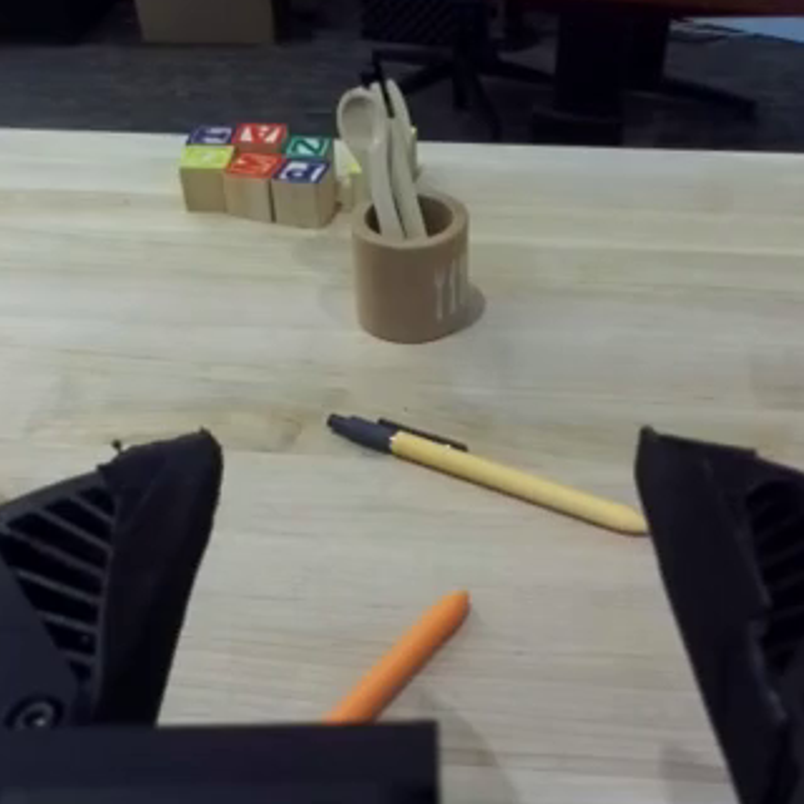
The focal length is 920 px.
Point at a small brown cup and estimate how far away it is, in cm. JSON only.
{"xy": [420, 305], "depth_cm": 45.1}
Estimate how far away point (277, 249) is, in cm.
53.5
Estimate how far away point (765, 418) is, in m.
0.422
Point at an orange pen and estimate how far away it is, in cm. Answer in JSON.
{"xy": [443, 619], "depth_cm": 33.0}
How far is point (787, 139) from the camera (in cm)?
256.3
